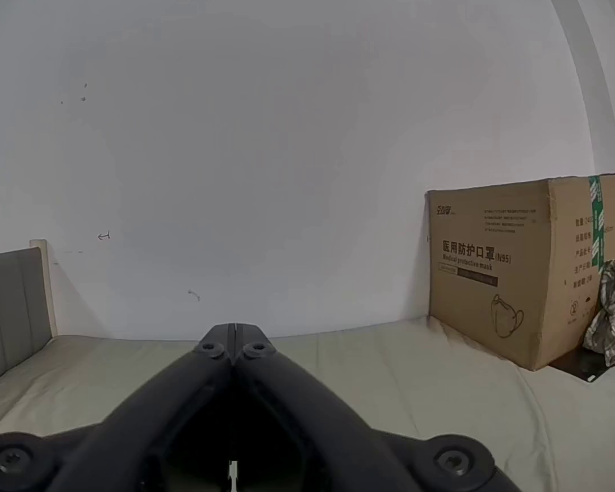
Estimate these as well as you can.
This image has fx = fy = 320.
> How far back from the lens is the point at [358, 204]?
Around 120.7 cm.
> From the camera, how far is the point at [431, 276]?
Around 129.5 cm.
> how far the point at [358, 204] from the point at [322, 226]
Around 16.1 cm.
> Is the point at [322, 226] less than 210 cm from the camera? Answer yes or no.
Yes.
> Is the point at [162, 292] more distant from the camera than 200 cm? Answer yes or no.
No.
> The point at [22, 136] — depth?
Around 89.0 cm.
